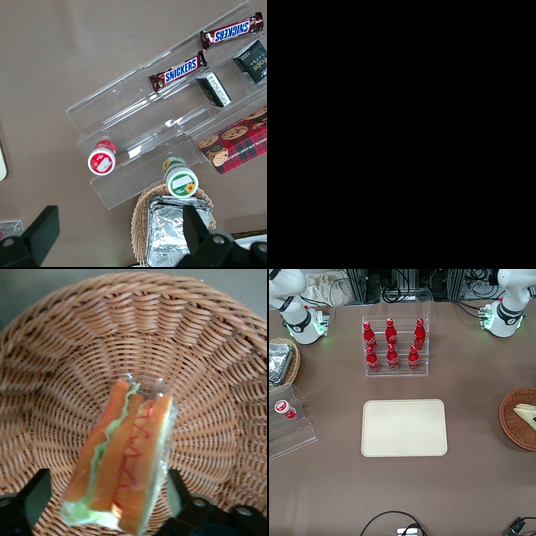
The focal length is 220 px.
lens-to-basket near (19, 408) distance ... 8.2 inches
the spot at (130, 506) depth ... 4.1 inches
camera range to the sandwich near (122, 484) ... 4.5 inches
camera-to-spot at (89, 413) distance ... 8.4 inches
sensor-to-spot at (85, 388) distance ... 8.3 inches
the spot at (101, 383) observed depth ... 8.2 inches
